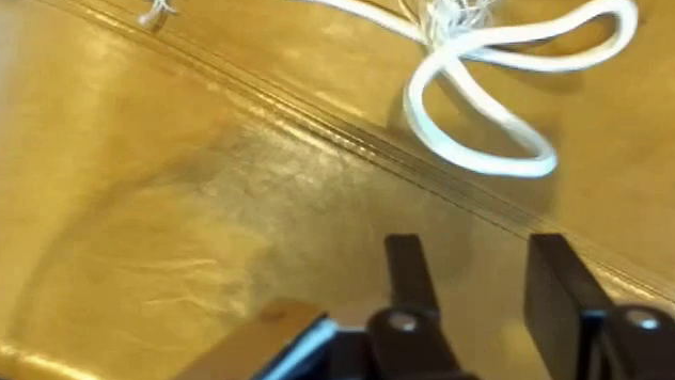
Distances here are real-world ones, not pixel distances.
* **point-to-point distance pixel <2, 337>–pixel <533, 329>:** 14.3 inches
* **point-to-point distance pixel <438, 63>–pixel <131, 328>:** 8.5 inches
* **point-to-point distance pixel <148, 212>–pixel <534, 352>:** 11.6 inches
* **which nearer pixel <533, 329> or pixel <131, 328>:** pixel <533, 329>
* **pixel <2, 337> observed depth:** 16.9 inches
